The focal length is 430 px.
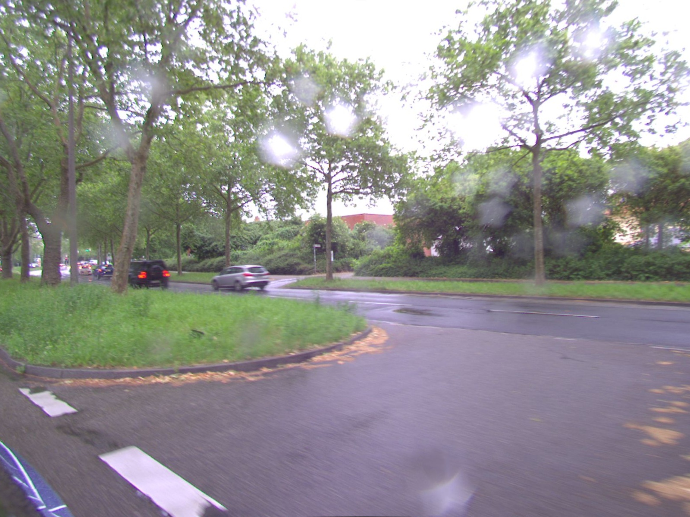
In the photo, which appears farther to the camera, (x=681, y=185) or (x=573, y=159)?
(x=573, y=159)

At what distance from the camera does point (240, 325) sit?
8272 millimetres

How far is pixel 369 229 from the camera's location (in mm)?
45421

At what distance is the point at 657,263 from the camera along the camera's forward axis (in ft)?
61.9

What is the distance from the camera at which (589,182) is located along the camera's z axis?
2161 centimetres

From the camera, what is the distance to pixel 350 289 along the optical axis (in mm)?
22851

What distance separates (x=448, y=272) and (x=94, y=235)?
64.2m

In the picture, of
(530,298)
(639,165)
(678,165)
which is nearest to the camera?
(530,298)

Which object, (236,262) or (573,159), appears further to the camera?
(236,262)

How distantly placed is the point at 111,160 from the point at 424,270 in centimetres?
2069

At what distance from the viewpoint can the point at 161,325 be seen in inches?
317

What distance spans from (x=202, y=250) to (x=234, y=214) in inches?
850

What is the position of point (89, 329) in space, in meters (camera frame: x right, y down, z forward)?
(-4.41, 1.19, 7.66)

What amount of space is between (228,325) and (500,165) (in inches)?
699

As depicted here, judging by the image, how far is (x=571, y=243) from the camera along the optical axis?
33539 mm

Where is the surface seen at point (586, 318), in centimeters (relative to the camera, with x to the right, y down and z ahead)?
(631, 151, 1099)

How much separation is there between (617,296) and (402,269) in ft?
54.6

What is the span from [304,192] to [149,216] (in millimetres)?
22353

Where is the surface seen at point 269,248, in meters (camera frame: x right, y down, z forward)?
(-8.10, -1.08, 46.68)

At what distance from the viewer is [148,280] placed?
25.1 metres

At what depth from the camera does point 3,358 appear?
7.08m

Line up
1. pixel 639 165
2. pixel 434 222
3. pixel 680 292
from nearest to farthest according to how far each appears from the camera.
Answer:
pixel 680 292, pixel 639 165, pixel 434 222

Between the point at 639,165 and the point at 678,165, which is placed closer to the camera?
the point at 639,165
